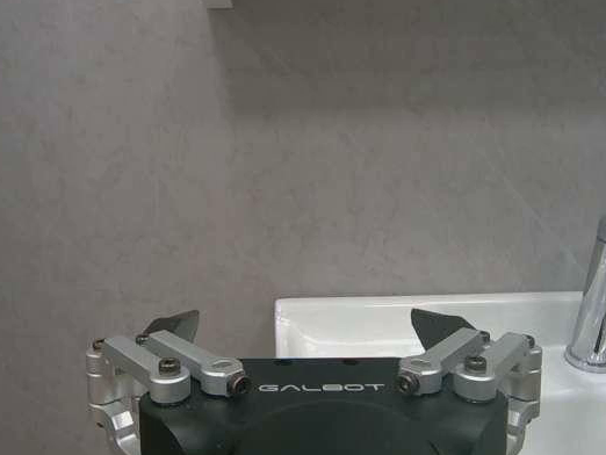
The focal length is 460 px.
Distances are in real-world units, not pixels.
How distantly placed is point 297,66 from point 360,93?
0.083m

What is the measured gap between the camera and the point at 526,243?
0.622 m

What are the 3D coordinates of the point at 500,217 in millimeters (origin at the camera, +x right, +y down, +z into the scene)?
(260, -13, 610)

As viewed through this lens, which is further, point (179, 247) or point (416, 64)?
point (179, 247)

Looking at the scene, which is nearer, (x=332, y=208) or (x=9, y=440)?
(x=332, y=208)

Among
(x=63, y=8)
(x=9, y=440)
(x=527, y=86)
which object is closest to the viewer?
(x=63, y=8)

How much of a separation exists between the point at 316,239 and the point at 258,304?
12.1cm

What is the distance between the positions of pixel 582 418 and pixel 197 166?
0.544 meters

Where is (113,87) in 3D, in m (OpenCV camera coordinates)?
(-0.232, -0.171, 0.540)

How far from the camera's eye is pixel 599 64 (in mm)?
564

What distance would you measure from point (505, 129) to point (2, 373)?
0.760 meters

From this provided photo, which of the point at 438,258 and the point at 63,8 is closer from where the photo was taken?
the point at 63,8

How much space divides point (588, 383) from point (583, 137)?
302 mm

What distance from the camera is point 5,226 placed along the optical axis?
57.7 cm

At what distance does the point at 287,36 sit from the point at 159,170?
0.746ft

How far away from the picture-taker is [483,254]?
623 mm

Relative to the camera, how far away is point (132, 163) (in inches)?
22.24

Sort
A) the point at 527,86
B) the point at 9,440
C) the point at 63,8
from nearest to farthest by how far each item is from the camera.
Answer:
the point at 63,8, the point at 527,86, the point at 9,440

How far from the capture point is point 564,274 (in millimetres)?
637

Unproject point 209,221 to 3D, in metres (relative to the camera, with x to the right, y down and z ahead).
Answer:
(-0.122, -0.008, 0.590)

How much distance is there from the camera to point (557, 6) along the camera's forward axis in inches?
21.35

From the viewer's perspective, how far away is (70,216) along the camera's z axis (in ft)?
1.898

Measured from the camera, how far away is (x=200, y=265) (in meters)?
0.605
